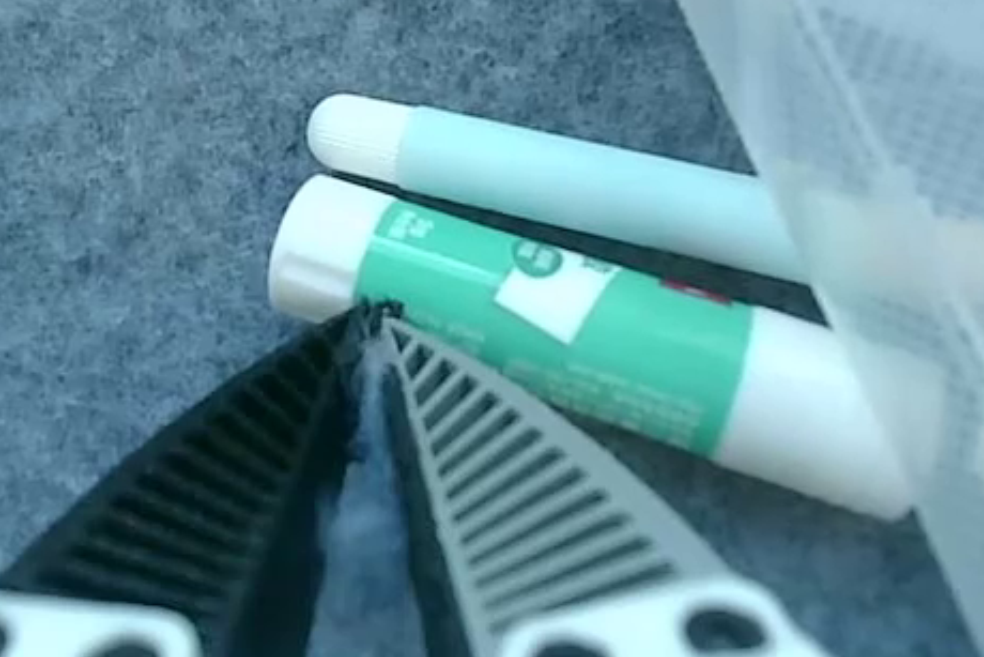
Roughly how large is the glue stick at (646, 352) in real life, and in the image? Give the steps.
Real size ≈ 7.3 cm
Edges: (281, 228), (885, 434)
Size in pixels = √((885 − 281)² + (434 − 228)²) = 638 px
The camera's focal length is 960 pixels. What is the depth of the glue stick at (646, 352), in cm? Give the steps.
Distance from the camera = focal length × real size ÷ size in pixels = 960 × 7.3 ÷ 638 = 11.0 cm
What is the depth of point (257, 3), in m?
0.146
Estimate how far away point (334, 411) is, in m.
0.114
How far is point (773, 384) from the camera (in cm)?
10.8
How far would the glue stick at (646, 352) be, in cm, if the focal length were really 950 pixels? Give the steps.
Distance from the camera = focal length × real size ÷ size in pixels = 950 × 7.3 ÷ 638 = 10.9 cm
